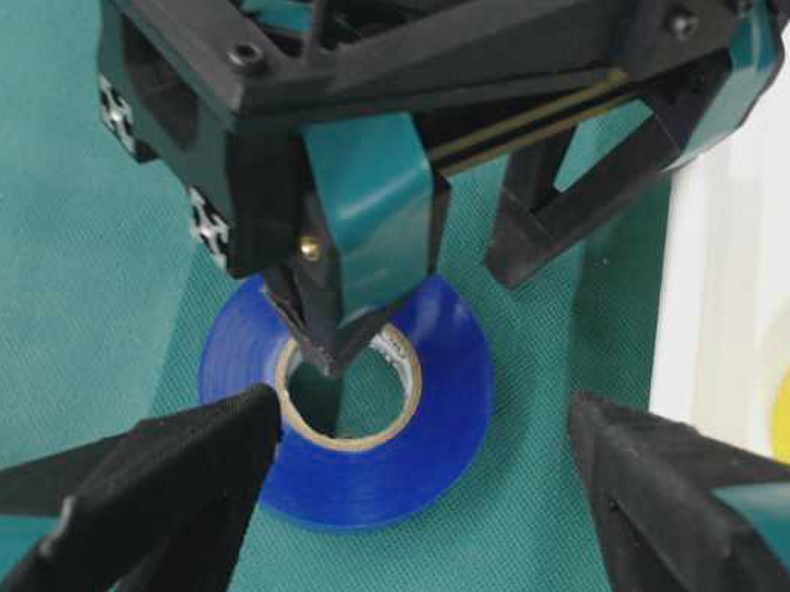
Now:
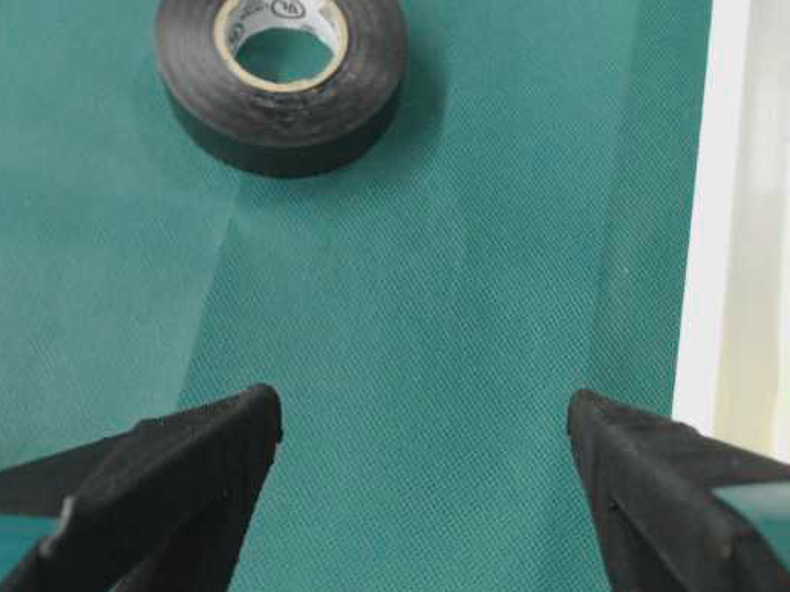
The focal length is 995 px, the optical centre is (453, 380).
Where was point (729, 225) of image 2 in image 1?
[706, 215]
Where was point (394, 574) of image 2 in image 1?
[374, 567]
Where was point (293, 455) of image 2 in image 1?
hidden
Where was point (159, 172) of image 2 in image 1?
[134, 165]
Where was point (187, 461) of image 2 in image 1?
on the gripper
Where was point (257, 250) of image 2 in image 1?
hidden
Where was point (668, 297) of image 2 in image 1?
[646, 287]
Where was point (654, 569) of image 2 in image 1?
on the gripper
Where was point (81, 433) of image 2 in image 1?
[58, 430]
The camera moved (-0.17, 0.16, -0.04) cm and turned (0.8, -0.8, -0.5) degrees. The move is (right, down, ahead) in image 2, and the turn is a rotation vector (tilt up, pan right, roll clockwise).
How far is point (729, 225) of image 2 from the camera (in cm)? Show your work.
Same point in image 1: (706, 215)
Lens distortion: small
With the camera's turn undone = (706, 215) rotated by (-0.8, 0.8, 0.5) degrees = (722, 231)
Disparity in x = 722 − 729 = -7 px, too small to triangulate
Depth by eye ≈ 25.0 cm
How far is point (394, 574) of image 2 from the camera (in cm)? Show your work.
Same point in image 1: (374, 567)
Lens distortion: small
With the camera's turn undone = (374, 567) rotated by (-0.8, 0.8, 0.5) degrees = (386, 581)
Disparity in x = 386 − 394 = -8 px, too small to triangulate
Depth by eye ≈ 25.8 cm
